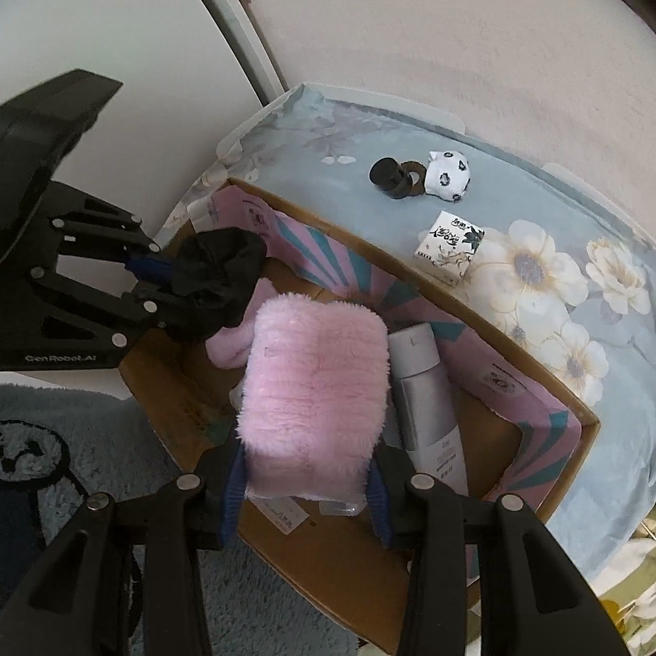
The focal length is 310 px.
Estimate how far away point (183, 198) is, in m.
0.39
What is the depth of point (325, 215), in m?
0.30
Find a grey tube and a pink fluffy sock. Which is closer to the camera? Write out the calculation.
Grey tube: pixel (428, 403), depth ≈ 16.0 cm
Pink fluffy sock: pixel (314, 388), depth ≈ 10.6 cm
Comparison: 10.6 < 16.0
Closer: pink fluffy sock
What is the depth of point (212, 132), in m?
0.39
